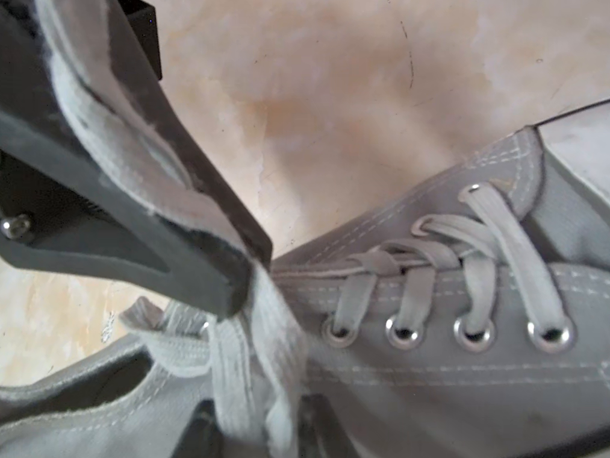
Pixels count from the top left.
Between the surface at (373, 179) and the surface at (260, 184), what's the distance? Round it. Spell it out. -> six centimetres
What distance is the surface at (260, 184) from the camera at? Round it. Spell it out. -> twenty-two centimetres
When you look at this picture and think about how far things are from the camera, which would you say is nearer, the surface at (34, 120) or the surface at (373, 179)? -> the surface at (34, 120)
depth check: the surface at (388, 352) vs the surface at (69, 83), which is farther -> the surface at (388, 352)
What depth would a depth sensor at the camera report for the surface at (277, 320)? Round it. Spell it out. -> eight centimetres
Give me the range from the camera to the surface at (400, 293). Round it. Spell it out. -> eleven centimetres
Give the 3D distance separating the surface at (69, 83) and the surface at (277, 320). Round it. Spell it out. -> five centimetres
